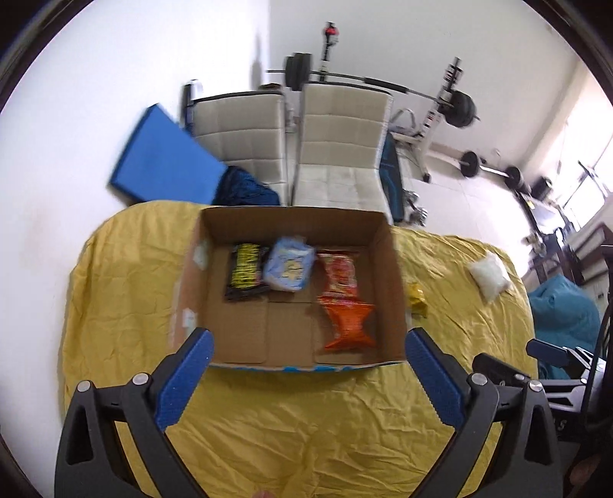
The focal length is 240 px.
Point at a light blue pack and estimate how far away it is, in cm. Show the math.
Location: (289, 264)
Endpoints: (268, 258), (311, 271)
Apparent size = sqrt((311 - 268)^2 + (271 - 258)^2) = 45 px
Actual size: about 7.6 cm
Distance from the camera = focal length * actual size / apparent size = 240 * 7.6 / 45 = 40.5 cm
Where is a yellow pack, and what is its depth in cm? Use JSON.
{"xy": [417, 297], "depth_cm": 39.3}
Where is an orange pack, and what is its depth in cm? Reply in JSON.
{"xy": [348, 321], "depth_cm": 35.4}
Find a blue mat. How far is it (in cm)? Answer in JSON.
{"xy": [161, 168], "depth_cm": 55.7}
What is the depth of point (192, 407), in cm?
30.0
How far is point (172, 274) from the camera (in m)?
0.412
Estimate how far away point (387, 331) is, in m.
0.354
